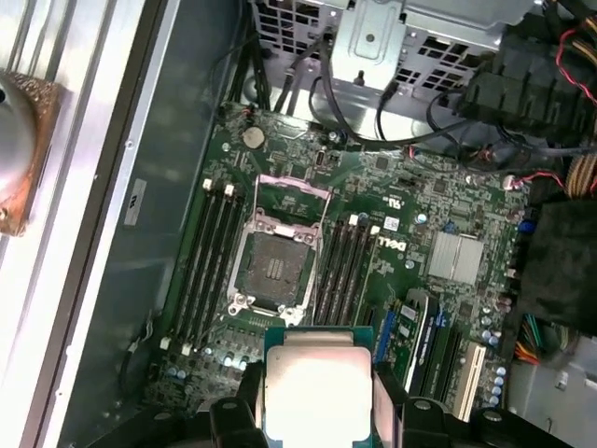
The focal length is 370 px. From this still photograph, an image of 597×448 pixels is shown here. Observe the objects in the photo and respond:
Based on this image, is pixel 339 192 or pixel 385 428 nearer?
pixel 385 428

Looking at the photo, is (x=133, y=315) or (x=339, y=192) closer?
(x=133, y=315)

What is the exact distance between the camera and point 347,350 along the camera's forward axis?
0.488 feet

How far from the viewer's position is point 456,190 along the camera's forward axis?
1.144 ft

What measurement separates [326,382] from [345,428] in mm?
20

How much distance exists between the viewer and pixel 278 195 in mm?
349

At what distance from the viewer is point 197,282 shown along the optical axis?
34.2 centimetres

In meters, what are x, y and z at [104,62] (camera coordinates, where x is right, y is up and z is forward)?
(-0.197, 0.171, 0.375)

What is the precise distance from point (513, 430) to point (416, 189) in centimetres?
27.3

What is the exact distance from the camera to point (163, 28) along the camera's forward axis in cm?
19.9

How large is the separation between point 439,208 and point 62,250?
1.225 feet

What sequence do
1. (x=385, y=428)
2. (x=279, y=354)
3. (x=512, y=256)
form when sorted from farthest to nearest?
1. (x=512, y=256)
2. (x=279, y=354)
3. (x=385, y=428)

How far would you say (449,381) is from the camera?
0.34 metres

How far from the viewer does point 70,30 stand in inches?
14.86

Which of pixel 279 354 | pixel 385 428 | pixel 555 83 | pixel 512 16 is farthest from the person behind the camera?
pixel 555 83

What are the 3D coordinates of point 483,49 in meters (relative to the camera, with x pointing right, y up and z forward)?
(0.141, 0.135, 0.276)

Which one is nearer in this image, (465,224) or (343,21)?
(343,21)

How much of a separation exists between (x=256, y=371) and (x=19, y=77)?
400 millimetres

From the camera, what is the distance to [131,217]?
0.782ft

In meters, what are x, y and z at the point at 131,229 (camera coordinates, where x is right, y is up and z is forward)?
(-0.109, 0.000, 0.241)

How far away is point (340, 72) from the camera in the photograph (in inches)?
10.61

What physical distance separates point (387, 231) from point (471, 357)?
136mm

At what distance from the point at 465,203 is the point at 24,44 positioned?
47.2 centimetres
